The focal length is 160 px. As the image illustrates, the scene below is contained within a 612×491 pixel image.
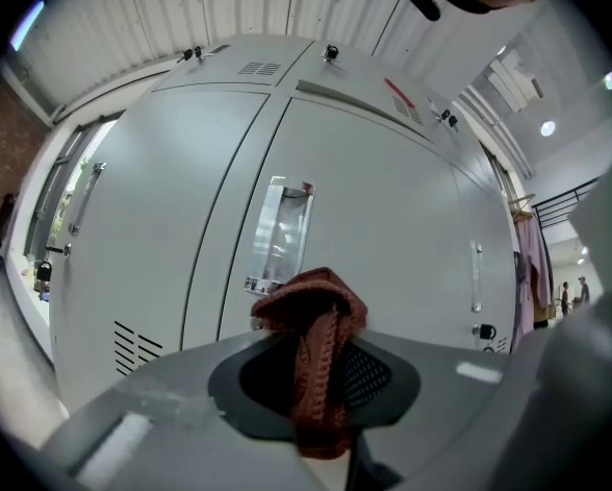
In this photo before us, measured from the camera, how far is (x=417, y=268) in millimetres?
146

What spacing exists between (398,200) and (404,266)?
7.1cm

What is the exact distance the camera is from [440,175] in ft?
0.601

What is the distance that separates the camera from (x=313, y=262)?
126 mm

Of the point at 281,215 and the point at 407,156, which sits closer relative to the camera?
the point at 281,215

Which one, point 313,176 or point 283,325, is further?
point 313,176

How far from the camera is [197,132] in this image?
12.3 centimetres

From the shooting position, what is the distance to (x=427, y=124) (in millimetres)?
207

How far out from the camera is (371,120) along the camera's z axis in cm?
17.1

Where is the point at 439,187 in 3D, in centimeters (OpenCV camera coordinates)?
(19.2, -8.3, 17.7)

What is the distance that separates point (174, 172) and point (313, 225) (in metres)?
0.141

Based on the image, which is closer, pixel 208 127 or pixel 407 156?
pixel 208 127

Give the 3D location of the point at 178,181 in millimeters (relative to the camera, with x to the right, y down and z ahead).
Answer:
(-116, -58, 113)

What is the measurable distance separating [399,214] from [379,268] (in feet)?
0.211

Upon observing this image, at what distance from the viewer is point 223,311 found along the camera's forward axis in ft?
0.350

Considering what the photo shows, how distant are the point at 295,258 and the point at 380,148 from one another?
0.167m

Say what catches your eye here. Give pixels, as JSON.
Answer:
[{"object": "cloth", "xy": [316, 322]}]

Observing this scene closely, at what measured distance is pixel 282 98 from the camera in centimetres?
15.0
